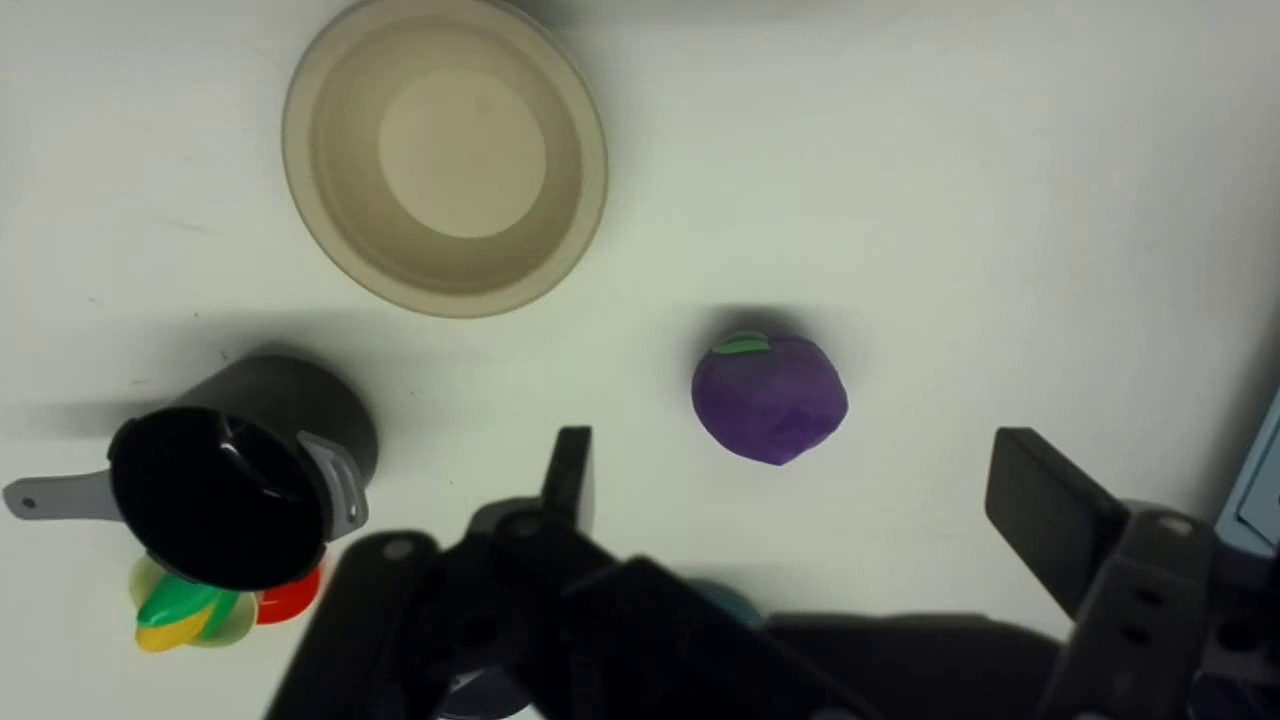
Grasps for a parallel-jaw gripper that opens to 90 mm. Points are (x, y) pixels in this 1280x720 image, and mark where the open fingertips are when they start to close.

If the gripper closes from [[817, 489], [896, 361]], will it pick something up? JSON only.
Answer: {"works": false, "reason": "misses"}

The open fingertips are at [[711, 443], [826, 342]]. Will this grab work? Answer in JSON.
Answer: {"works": true}

